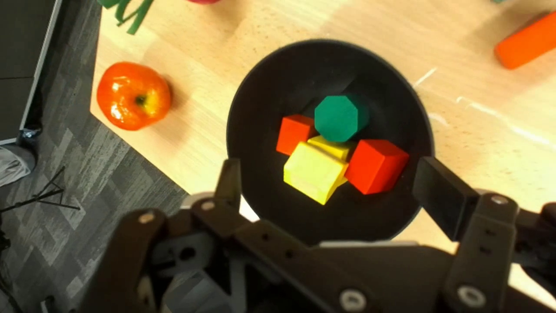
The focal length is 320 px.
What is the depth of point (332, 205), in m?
0.296
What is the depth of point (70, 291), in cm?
281.5
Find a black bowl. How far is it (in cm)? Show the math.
Position in the image: (282, 78)
Edges: (226, 147), (432, 134)
Apparent size = sqrt((432 - 226)^2 + (147 - 134)^2) = 206 px
Physical size: about 16.7 cm
Distance from the camera = focal length * physical size / apparent size = 320 * 16.7 / 206 = 25.9 cm
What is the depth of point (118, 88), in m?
0.338
